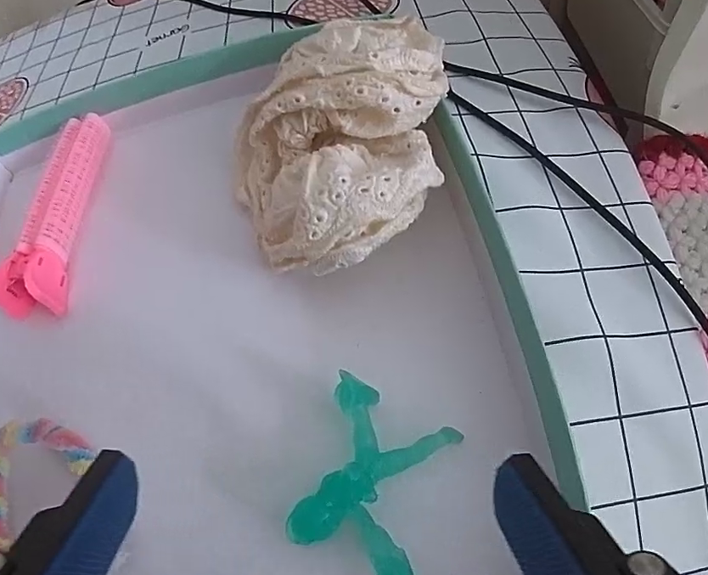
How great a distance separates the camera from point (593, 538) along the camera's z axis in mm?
75

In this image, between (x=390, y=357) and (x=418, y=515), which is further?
(x=390, y=357)

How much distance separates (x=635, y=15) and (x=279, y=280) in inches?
11.60

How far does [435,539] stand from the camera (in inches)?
5.82

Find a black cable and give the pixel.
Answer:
(624, 232)

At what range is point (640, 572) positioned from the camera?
66 mm

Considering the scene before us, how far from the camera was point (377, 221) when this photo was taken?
6.38 inches

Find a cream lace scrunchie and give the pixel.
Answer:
[342, 147]

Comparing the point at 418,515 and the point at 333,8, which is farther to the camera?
the point at 333,8

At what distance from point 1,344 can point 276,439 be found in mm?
140

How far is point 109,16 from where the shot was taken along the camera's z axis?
1.097ft

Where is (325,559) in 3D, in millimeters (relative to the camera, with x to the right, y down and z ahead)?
(-8, 85, 148)

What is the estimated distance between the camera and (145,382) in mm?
182

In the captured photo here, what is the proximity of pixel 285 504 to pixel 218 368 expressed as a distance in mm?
55

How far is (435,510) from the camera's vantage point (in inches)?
5.99

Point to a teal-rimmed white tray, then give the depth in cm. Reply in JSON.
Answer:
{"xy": [479, 196], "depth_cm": 17.6}

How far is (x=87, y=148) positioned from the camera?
8.82 inches

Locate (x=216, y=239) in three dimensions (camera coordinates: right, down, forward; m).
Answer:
(-0.056, -0.020, 0.209)

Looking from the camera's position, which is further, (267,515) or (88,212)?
(88,212)

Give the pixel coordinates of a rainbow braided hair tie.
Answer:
(20, 460)

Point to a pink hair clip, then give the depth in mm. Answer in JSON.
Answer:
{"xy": [53, 213], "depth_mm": 201}

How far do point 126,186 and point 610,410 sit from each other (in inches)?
8.99
